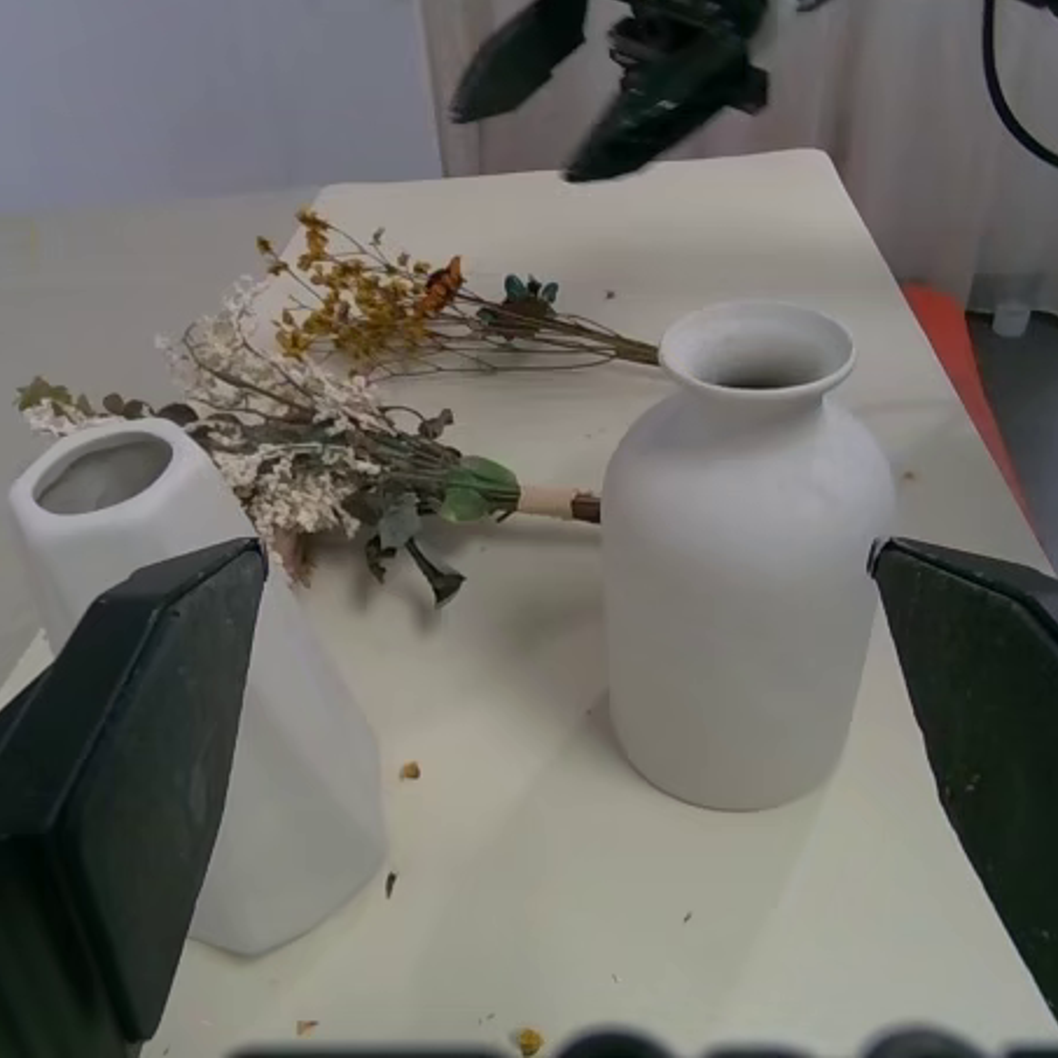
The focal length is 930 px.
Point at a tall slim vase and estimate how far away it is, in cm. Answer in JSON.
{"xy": [746, 486], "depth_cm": 21.1}
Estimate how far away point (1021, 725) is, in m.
0.076
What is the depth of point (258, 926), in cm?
23.1
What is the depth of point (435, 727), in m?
0.290
